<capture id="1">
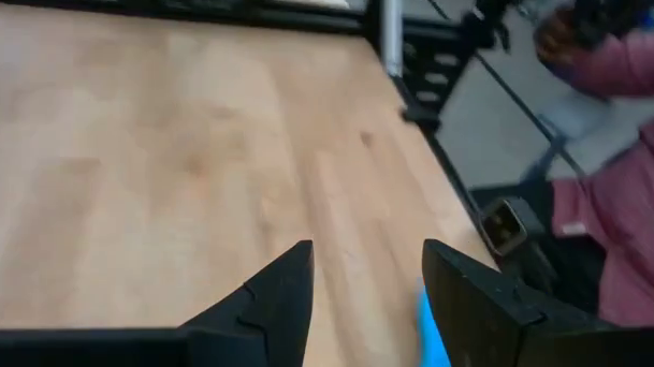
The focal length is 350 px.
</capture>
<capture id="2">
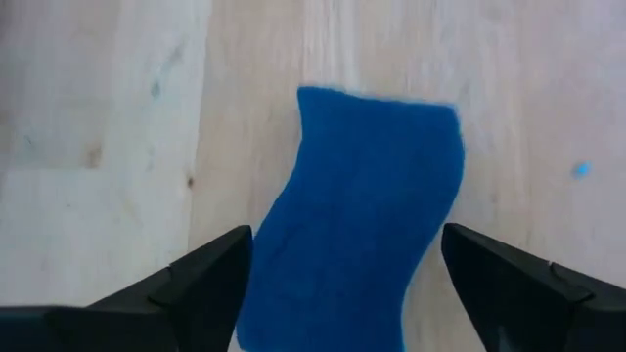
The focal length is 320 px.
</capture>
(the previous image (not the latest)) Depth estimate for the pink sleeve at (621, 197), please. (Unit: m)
~0.577 metres
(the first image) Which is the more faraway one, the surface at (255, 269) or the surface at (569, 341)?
the surface at (255, 269)
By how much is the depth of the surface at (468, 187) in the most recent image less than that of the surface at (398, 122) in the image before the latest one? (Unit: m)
0.343 metres
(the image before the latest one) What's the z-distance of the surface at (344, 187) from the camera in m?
~0.375 metres
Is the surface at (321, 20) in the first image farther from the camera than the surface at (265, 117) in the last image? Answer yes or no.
yes
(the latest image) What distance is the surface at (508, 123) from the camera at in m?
~0.132 metres
